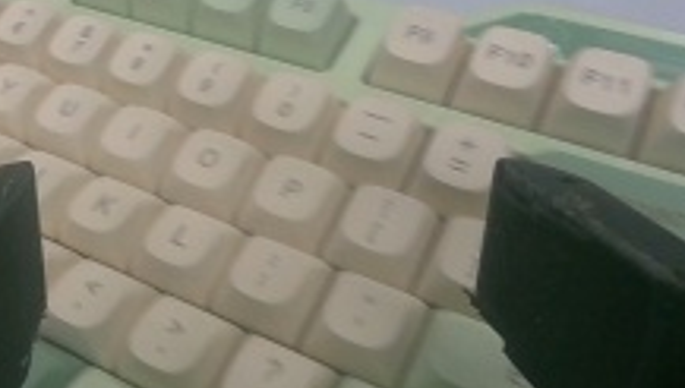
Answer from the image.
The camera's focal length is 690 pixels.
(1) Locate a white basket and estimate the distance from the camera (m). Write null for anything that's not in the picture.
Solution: null
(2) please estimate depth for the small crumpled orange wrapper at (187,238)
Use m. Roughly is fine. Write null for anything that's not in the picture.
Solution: null
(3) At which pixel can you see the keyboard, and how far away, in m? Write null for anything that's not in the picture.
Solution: (178,102), 0.15 m
